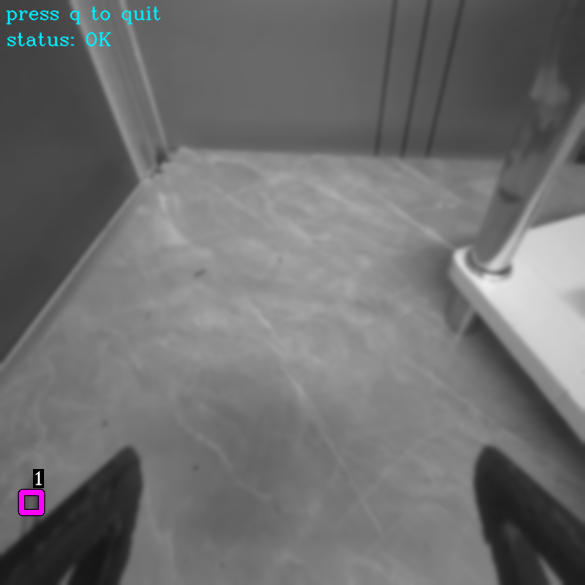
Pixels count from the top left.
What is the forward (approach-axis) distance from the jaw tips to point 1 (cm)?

6.3

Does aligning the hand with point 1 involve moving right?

no

